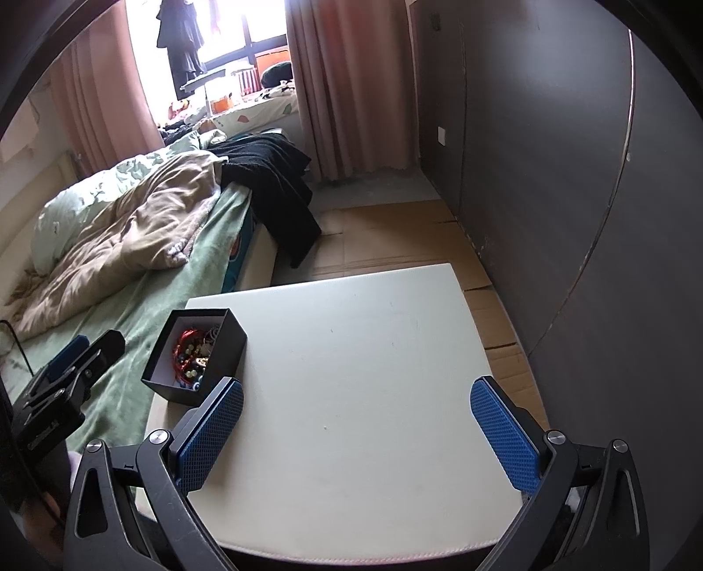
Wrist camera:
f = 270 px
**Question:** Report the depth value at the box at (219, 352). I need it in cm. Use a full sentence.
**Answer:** In camera coordinates, the box at (219, 352) has a depth of 27.7 cm.

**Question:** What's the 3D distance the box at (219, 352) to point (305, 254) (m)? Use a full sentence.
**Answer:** The distance separating the box at (219, 352) and point (305, 254) is roughly 0.932 m.

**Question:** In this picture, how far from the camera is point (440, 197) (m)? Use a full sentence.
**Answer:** Along the camera's viewing axis, point (440, 197) is 1.373 m out.

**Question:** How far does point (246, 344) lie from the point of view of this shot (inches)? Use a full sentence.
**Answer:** Point (246, 344) appears at a camera distance of 13.3 in.

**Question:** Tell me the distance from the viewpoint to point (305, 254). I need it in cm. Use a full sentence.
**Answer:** From the viewpoint of this photo, point (305, 254) is 116.8 cm away.

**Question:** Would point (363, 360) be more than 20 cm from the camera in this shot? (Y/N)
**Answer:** Y

